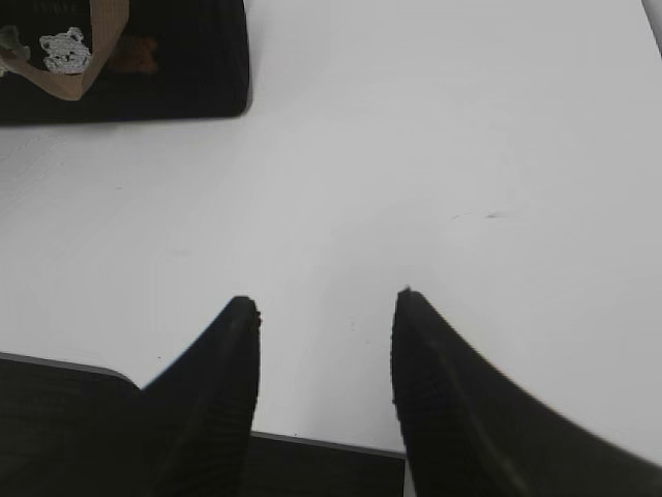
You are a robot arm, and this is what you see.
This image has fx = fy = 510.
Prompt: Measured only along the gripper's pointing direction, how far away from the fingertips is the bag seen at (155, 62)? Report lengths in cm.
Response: I'd say 31.3 cm.

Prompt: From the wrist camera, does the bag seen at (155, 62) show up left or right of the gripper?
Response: Going by the photo, left.

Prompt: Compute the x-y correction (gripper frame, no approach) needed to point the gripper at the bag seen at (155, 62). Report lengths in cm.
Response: Move 12.7 cm left and 2.8 cm up.

